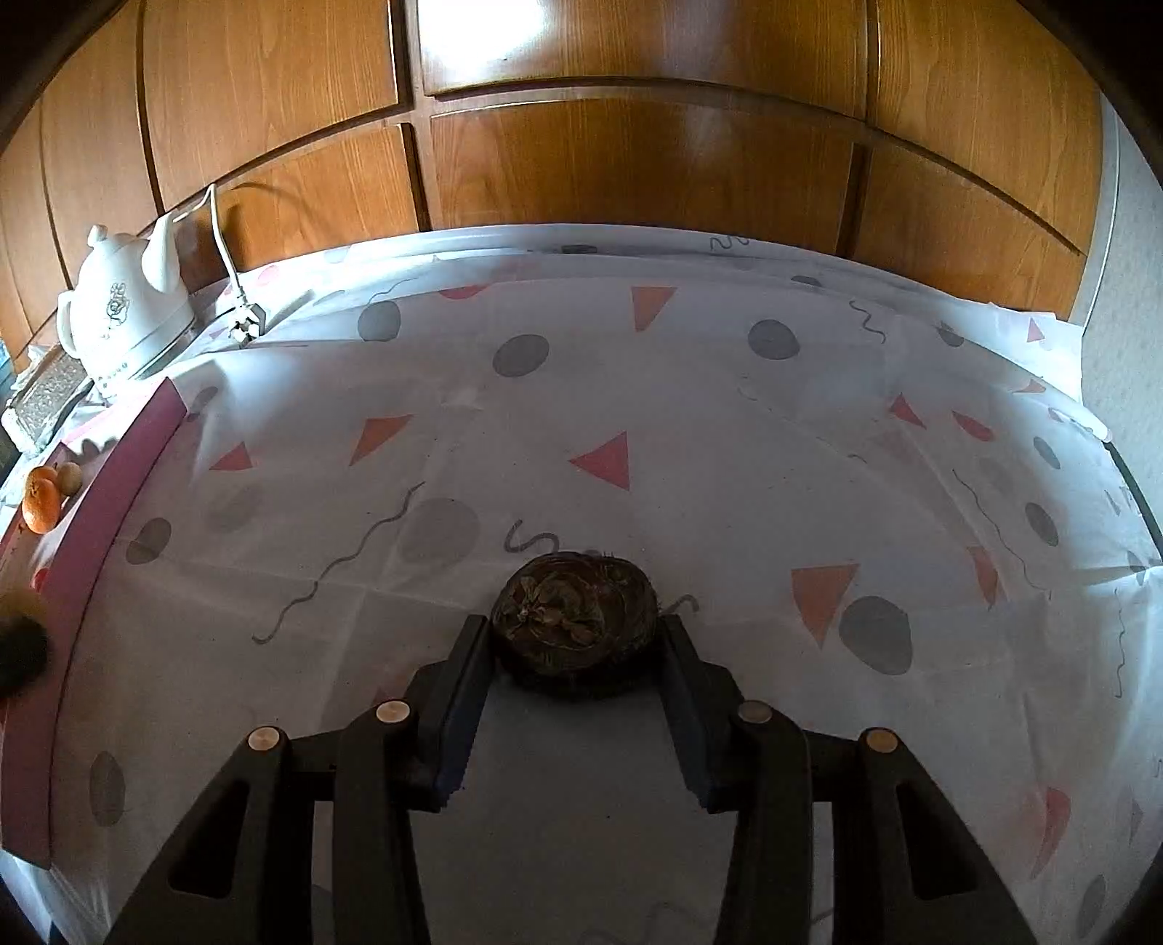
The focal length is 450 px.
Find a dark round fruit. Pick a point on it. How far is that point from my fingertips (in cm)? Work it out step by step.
Where the fingertips would meet: pixel (575, 630), depth ≈ 12.9 cm
Dark round fruit: pixel (575, 618), depth ≈ 10.6 cm
Forward = object depth − fingertip depth = 10.6 − 12.9 = -2.3 cm
Right of the fingertips ≈ 0.0 cm
Down from the fingertips ≈ -1.0 cm
Straight-line distance = √(forward² + right² + down²) = √((-2.3)² + 0.0² + (-1.0)²) = 2.5 cm
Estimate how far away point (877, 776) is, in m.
0.052
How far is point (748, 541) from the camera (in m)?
0.143
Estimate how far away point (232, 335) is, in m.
0.272
